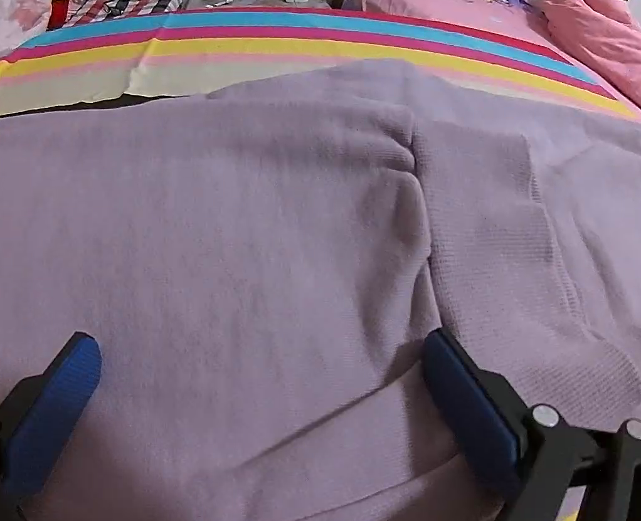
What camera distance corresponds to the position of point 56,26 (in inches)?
29.31

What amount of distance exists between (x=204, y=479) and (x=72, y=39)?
43.6 cm

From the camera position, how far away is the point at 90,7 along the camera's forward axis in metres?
0.887

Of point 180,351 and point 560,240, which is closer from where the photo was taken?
point 180,351

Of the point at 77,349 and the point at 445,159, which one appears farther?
the point at 445,159

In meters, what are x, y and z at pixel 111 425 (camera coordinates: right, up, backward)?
(-0.053, -0.045, -0.085)

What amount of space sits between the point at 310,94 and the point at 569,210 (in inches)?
6.37

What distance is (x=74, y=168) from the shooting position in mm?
132

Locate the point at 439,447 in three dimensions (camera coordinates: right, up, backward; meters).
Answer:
(0.033, -0.050, -0.091)

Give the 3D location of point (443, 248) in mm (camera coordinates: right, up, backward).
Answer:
(41, 3, -125)

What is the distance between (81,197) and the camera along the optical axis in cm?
12.5

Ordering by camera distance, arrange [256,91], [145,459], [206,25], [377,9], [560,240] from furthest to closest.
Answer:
1. [377,9]
2. [206,25]
3. [256,91]
4. [560,240]
5. [145,459]

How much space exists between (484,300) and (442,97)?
17.1cm

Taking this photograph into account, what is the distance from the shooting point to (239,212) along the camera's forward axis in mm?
127

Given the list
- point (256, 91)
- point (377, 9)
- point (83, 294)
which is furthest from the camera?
point (377, 9)

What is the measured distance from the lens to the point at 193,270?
11.5 cm

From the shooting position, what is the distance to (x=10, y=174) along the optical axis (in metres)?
0.127

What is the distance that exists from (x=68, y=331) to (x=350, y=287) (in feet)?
0.286

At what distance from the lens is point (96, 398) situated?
0.088 meters

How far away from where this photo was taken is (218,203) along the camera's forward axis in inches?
5.04

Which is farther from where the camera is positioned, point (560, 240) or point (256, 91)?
point (256, 91)

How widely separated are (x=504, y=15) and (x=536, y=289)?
131.8 centimetres

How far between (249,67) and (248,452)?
0.270 metres
